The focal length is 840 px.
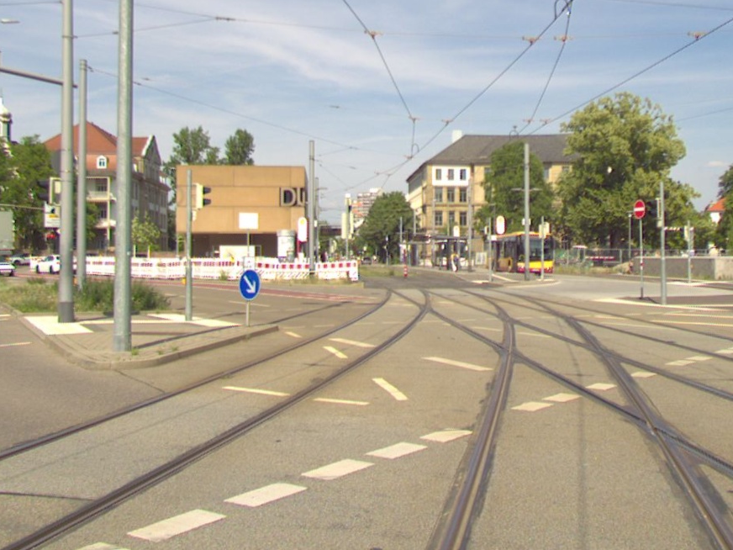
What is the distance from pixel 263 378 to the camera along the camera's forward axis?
37.3 feet

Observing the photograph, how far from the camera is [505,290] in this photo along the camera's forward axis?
42.8m

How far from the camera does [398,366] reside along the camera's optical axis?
12.7 m

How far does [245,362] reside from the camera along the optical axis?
13.3 metres

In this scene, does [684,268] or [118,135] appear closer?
[118,135]

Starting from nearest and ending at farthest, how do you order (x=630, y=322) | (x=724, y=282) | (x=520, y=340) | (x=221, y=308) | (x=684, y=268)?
(x=520, y=340)
(x=630, y=322)
(x=221, y=308)
(x=724, y=282)
(x=684, y=268)

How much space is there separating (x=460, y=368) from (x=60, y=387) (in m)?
5.42

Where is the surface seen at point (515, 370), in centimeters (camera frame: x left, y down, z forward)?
(-214, 133, 1202)

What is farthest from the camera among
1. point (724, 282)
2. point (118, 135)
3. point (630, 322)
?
point (724, 282)

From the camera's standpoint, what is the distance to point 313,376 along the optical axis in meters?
11.7

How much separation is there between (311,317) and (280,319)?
1.11m

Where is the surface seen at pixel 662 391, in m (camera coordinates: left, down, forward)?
(-3.53, 1.34, 9.96)

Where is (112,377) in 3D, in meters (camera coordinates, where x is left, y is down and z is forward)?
(3.29, 1.28, 11.04)

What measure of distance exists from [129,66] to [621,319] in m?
15.0

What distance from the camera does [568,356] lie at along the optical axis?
13609 mm

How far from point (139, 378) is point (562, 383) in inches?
216

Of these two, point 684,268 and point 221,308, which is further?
point 684,268

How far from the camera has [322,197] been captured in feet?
142

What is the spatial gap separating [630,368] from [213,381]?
19.5 ft

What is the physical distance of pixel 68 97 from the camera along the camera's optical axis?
1892 cm

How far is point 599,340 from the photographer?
54.6ft

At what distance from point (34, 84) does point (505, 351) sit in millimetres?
11752

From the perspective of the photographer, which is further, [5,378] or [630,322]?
[630,322]
